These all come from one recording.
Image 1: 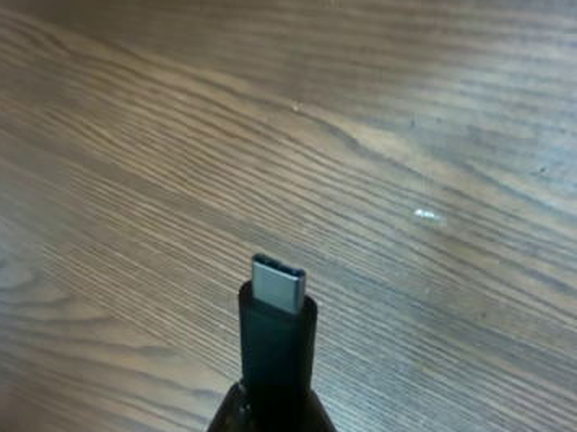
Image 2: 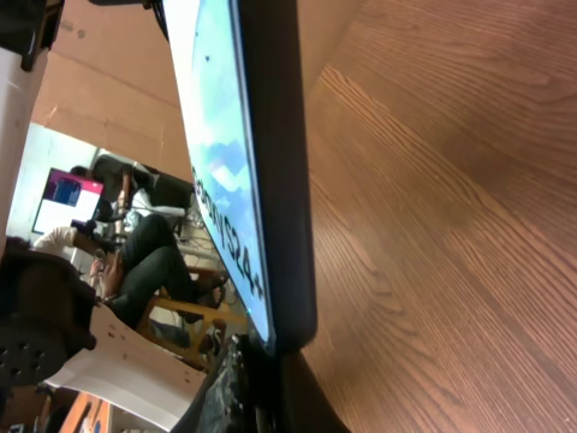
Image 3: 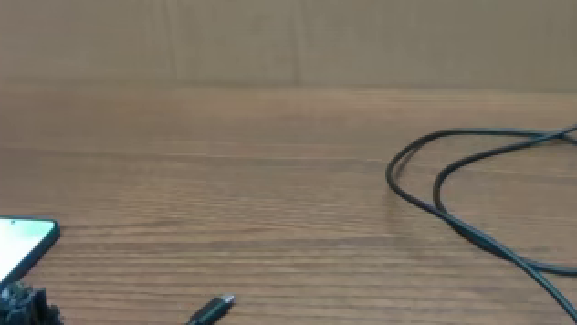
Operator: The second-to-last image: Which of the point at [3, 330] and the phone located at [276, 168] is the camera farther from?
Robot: point at [3, 330]
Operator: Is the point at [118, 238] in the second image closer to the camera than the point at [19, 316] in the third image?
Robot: no
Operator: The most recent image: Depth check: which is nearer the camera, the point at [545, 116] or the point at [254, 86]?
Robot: point at [545, 116]
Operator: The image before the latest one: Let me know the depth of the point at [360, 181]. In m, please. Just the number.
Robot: 0.605
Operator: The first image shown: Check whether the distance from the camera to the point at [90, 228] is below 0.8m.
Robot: yes
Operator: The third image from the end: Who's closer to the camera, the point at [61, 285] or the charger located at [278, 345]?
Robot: charger located at [278, 345]
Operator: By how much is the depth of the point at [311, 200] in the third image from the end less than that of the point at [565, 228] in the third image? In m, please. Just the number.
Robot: 0.111
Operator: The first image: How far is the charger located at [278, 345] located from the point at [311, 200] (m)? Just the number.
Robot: 0.201
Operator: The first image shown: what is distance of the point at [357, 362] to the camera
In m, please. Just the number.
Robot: 0.280
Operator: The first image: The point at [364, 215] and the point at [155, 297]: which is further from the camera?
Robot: point at [155, 297]
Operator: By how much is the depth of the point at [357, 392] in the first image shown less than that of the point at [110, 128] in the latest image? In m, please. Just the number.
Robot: 0.326
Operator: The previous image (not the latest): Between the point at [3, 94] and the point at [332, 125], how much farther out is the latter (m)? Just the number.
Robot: 0.510
